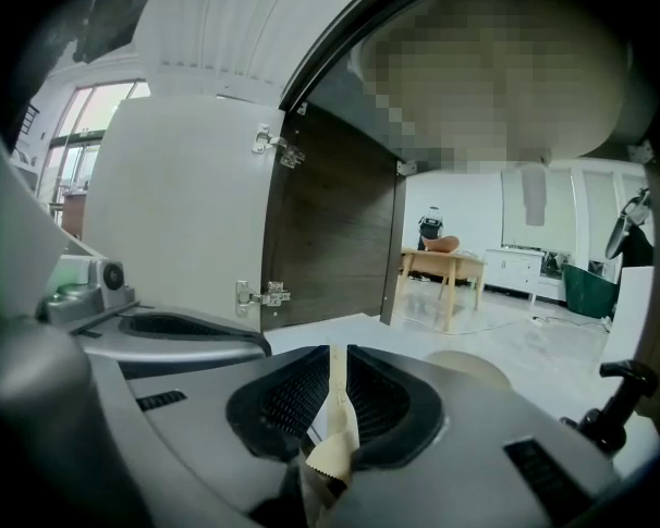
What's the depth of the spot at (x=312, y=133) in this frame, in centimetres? 32 centimetres
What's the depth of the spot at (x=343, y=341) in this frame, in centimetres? 33 centimetres
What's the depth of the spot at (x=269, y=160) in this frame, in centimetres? 27 centimetres
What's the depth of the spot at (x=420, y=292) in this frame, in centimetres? 188 centimetres
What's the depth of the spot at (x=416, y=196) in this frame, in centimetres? 373 centimetres
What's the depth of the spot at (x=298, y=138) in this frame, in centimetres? 31 centimetres
